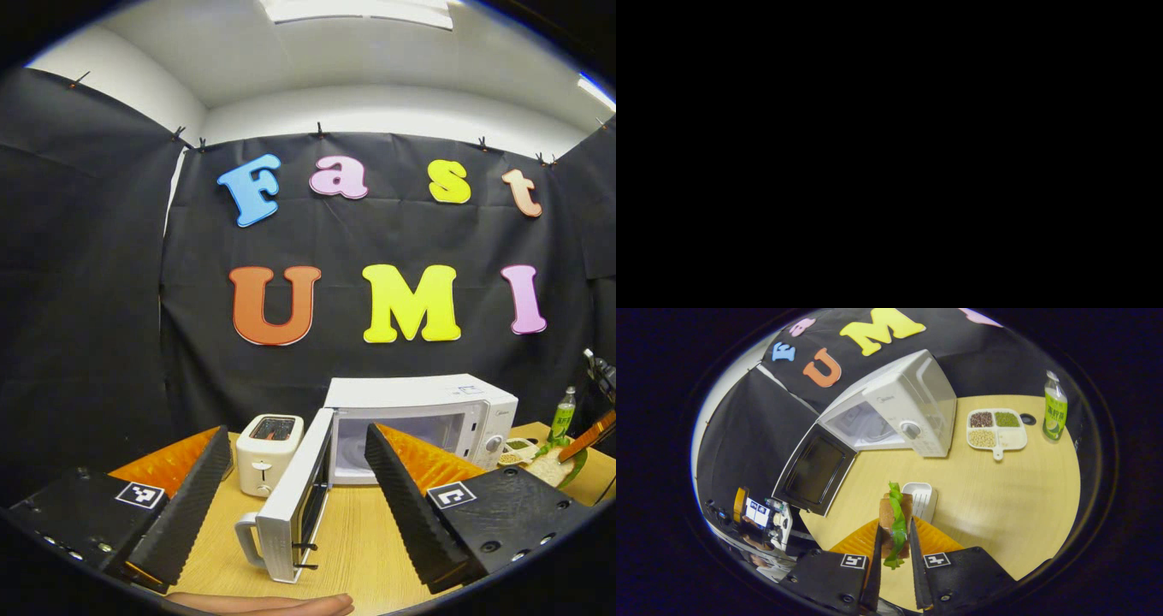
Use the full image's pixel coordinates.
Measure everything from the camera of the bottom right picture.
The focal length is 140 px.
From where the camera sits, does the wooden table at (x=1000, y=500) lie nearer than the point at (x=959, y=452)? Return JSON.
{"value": true}
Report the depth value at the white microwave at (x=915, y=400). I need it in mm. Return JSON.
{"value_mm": 189}
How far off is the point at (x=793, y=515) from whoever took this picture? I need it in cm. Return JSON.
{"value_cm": 98}
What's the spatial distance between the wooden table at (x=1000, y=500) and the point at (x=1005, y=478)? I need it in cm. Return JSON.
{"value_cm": 5}
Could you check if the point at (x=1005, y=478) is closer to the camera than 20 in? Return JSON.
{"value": true}
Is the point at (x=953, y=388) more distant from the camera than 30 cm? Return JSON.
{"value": true}
